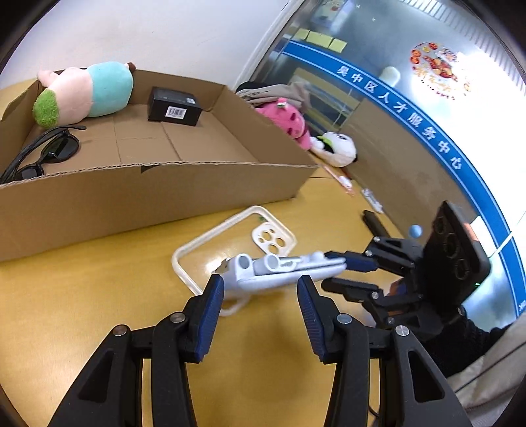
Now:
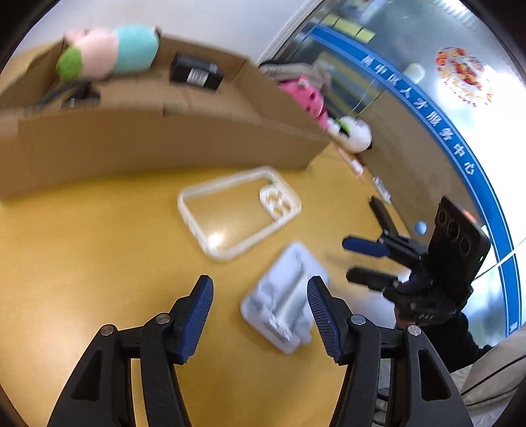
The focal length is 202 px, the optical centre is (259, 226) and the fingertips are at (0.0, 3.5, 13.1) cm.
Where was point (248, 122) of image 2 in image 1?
[232, 163]
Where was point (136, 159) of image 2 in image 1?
[121, 218]
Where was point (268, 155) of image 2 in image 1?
[256, 192]
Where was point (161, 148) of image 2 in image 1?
[145, 203]
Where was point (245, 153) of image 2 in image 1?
[232, 194]
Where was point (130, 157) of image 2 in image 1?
[115, 216]
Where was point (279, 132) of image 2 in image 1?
[265, 167]
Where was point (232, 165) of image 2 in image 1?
[220, 209]
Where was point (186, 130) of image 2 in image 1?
[169, 182]
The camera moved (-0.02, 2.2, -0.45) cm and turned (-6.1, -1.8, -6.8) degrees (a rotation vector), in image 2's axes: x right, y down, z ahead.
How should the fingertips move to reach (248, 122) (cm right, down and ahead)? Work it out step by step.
In image 1: (232, 163)
Lens distortion: too large to triangulate
Estimated depth: about 16.9 cm
Right of the camera: about -1.1 cm
Down from the camera: about -9.6 cm
From the fingertips = (right, down, depth) - fingertips = (-1.1, -9.6, 16.9) - (0.0, 3.5, 13.1) = (-1.1, -13.1, 3.8) cm
Between the fingers? no
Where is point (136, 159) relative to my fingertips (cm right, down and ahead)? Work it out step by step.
In image 1: (121, 218)
Lens distortion: too large to triangulate
Estimated depth: about 14.4 cm
Right of the camera: about -10.7 cm
Down from the camera: about -5.8 cm
From the fingertips = (right, down, depth) - fingertips = (-10.7, -5.8, 14.4) - (0.0, 3.5, 13.1) = (-10.7, -9.3, 1.3) cm
Between the fingers? no
